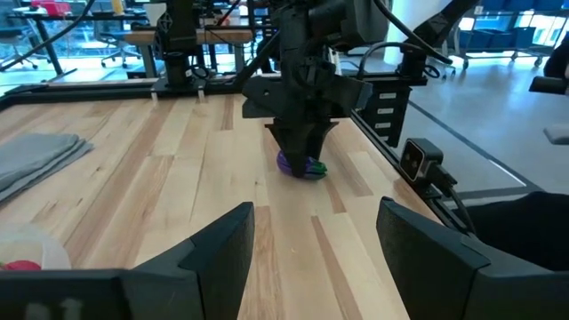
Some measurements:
Prompt: i need the depth for the point at (466, 222)
In m, please.
Response: 0.324 meters

Prompt: So how far away from us is the point at (522, 85) in this picture (m)?
Response: 3.965 meters

Prompt: In terms of depth, which comes first from the camera: the point at (224, 108) or the point at (506, 104)?
Response: The point at (224, 108)

Prompt: depth of the point at (551, 20)
In m, please.
Response: 4.254 meters

